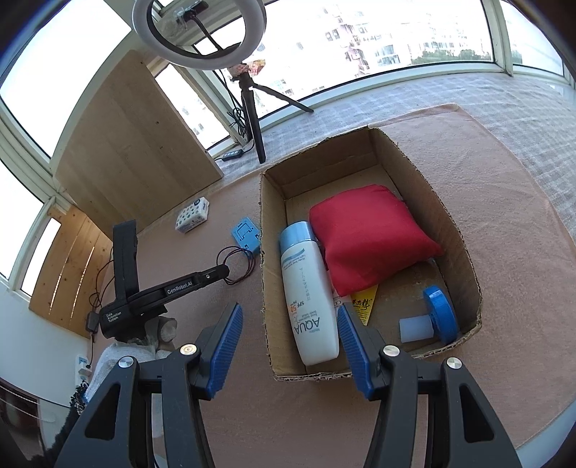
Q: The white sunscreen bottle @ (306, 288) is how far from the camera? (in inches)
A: ~7.5 inches
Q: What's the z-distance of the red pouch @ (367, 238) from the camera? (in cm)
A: ~17.8 centimetres
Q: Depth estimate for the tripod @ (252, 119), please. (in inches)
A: ~15.0 inches
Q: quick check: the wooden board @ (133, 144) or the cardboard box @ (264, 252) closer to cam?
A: The cardboard box
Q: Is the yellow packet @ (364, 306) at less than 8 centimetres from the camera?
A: No
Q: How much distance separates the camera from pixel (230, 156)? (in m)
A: ~0.502 metres
